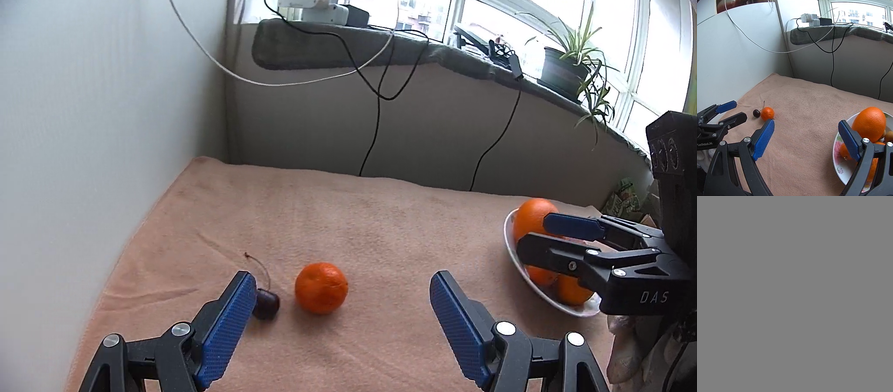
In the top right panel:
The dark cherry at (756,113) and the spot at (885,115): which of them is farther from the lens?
the dark cherry at (756,113)
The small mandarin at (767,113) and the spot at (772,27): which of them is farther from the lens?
the spot at (772,27)
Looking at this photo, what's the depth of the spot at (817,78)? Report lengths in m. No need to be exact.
0.48 meters
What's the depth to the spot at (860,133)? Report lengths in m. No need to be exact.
0.12 meters
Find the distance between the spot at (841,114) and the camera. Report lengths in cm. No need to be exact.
21 centimeters
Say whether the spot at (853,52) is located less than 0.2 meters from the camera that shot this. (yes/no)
no
